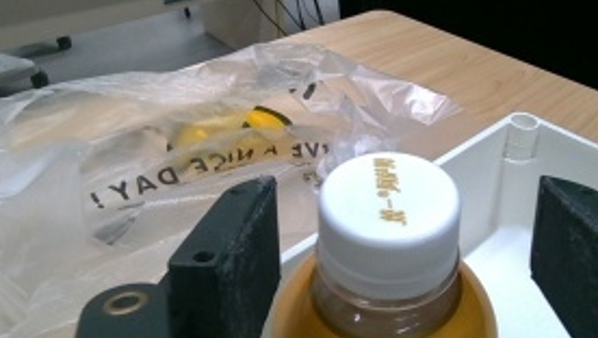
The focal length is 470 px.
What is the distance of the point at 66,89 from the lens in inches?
12.59

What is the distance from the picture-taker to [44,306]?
185 mm

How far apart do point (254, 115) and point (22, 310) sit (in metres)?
0.205

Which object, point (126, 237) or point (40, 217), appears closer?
point (126, 237)

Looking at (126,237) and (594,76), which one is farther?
(594,76)

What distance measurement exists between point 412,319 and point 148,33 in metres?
2.255

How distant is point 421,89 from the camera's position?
0.318 m

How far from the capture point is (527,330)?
24.7 cm

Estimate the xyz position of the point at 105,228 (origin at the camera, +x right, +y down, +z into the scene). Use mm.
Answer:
(-125, 39, 323)

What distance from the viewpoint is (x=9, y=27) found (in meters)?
1.284

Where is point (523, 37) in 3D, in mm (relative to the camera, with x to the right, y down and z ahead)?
(677, -397, 1357)

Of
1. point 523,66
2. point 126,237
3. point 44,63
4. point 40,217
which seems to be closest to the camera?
point 126,237

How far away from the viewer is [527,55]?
136.9cm

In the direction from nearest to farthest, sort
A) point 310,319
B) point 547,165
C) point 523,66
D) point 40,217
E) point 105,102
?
point 310,319 → point 40,217 → point 547,165 → point 105,102 → point 523,66

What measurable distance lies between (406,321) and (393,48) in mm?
499

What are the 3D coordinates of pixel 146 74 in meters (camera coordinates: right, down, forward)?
(-0.103, -0.064, 0.340)

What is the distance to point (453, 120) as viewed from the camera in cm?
29.4

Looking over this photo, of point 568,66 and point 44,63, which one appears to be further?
point 44,63

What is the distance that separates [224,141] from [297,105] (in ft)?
0.212

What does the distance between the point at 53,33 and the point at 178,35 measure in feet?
2.691

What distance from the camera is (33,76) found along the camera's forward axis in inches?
69.76

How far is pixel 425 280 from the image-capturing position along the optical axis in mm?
87
